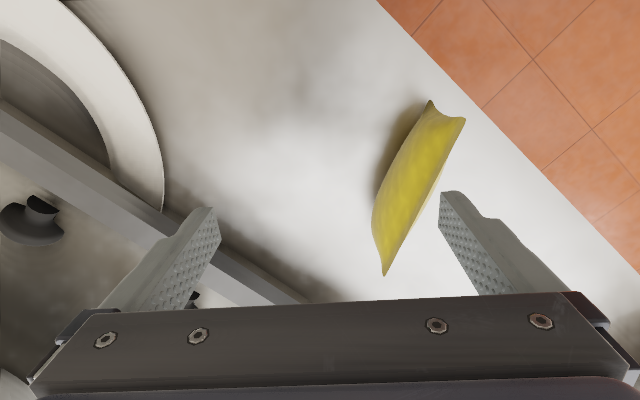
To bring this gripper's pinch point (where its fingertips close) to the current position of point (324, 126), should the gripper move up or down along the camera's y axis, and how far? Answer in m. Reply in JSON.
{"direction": "up", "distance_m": 0.063}

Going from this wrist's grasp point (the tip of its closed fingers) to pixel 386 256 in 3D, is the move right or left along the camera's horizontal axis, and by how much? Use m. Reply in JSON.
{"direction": "right", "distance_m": 0.041}

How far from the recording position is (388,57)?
0.221 meters

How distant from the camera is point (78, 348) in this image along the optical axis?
70 mm

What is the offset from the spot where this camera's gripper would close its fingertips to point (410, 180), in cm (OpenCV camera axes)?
(5.2, -2.0, 3.6)

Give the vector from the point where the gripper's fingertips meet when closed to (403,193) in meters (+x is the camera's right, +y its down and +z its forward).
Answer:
(0.049, -0.012, 0.040)

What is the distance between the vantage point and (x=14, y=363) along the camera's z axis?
313mm

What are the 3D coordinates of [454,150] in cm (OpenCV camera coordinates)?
(10.3, -3.8, 24.7)

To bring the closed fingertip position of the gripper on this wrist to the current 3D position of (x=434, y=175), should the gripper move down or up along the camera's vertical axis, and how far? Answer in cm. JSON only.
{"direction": "up", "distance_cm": 2.2}

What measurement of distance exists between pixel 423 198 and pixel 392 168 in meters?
0.036

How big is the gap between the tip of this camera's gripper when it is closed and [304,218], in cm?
11.3

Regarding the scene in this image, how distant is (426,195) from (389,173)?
39mm

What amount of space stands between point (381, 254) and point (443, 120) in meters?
0.095

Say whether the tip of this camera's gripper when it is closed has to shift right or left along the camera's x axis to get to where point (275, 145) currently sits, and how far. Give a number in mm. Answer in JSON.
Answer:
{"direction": "left", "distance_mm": 37}

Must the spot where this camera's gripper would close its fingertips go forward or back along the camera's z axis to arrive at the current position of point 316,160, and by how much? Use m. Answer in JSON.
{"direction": "forward", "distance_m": 0.090}

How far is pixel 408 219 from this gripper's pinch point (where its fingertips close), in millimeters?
65

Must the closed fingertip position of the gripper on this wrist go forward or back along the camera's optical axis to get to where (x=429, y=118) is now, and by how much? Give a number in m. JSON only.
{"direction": "forward", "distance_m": 0.038}

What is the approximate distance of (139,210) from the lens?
0.229 m

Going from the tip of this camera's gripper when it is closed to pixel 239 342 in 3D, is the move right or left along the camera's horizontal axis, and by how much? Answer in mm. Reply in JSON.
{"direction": "left", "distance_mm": 20}

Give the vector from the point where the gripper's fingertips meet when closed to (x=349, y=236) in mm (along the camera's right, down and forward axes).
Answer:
(23, 23, 119)
